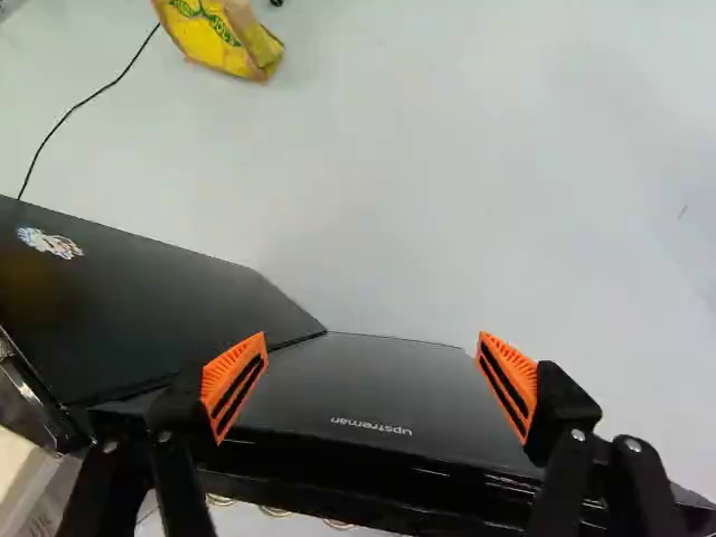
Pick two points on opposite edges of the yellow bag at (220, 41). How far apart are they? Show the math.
Physical size ≈ 46.4 cm
Edges: (172, 41), (280, 41)
Apparent size = 280 − 172 = 108 px
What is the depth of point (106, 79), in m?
1.242
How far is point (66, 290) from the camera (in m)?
0.293
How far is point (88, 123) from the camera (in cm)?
121.8
